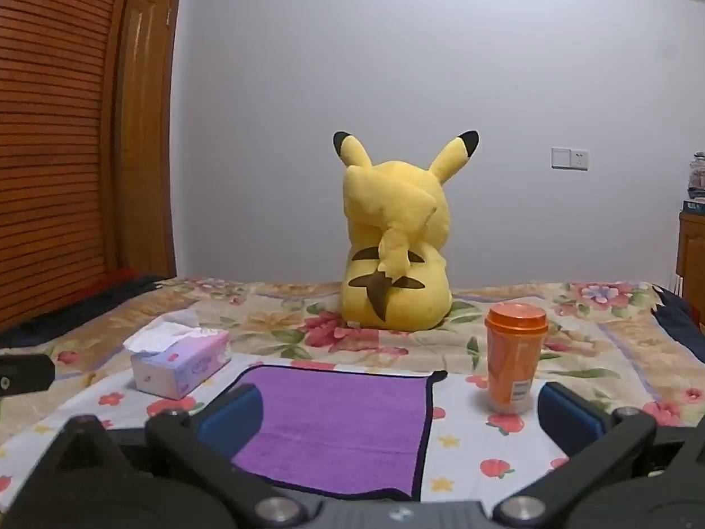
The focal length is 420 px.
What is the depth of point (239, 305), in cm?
102.4
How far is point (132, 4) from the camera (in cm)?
82.2
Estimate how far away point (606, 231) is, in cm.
175.2
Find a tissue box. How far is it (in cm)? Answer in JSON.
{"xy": [170, 372], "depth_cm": 50.6}
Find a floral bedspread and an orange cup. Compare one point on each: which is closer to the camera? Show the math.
Floral bedspread: pixel (608, 350), depth: about 75.0 cm
Orange cup: pixel (518, 327), depth: about 49.0 cm
Depths: 49.0 < 75.0
Closer to the camera: orange cup
